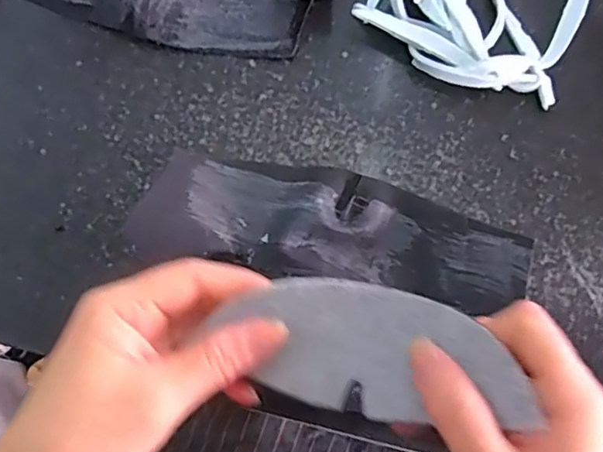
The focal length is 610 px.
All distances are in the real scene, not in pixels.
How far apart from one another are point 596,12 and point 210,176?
0.247m

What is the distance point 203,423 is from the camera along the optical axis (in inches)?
16.47

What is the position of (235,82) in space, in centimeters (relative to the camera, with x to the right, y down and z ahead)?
(-3.8, -8.3, 35.4)

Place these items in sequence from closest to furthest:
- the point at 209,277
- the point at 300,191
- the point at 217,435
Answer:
1. the point at 209,277
2. the point at 300,191
3. the point at 217,435

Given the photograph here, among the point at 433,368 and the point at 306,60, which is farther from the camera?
the point at 306,60

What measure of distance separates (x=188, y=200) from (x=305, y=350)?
11.1cm

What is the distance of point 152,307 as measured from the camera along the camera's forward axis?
0.245m

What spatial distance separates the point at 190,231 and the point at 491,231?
157 mm

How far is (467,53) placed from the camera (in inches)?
13.28

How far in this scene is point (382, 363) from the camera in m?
0.247

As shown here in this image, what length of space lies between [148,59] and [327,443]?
27.6 cm

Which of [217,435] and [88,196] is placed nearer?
[88,196]

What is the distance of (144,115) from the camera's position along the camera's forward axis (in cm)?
34.9

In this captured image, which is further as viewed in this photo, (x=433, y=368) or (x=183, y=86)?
(x=183, y=86)

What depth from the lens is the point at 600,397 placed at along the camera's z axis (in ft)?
0.709

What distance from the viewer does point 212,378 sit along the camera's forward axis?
241 millimetres

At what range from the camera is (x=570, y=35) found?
0.357 metres

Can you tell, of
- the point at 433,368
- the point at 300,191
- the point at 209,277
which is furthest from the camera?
the point at 300,191

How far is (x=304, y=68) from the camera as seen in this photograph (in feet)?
1.170

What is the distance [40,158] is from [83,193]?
33 mm

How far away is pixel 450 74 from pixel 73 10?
22.1 centimetres

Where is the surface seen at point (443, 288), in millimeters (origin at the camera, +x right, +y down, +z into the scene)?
(74, 32, 314)

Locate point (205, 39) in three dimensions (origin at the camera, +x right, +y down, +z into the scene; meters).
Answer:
(-0.056, -0.108, 0.357)
